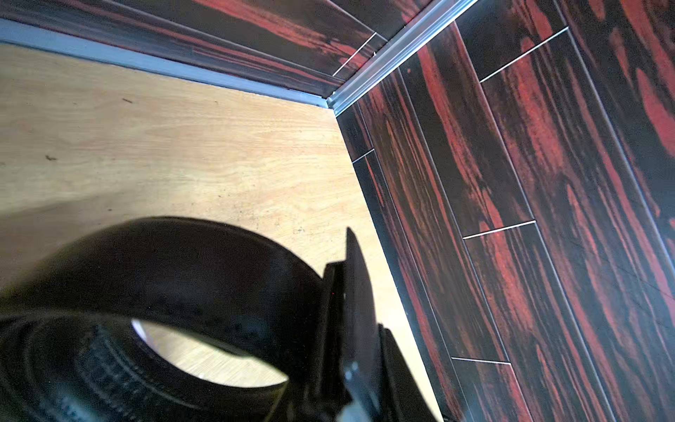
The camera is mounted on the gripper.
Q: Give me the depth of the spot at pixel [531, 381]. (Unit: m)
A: The depth is 0.408 m.
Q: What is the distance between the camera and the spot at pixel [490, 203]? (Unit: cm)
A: It's roughly 40.6 cm from the lens.
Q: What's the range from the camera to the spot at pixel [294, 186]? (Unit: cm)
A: Close to 39.0 cm.
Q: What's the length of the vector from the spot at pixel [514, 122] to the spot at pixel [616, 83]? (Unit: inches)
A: I get 4.3 in.
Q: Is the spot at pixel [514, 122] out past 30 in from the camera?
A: no
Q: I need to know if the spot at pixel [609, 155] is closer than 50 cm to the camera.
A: yes
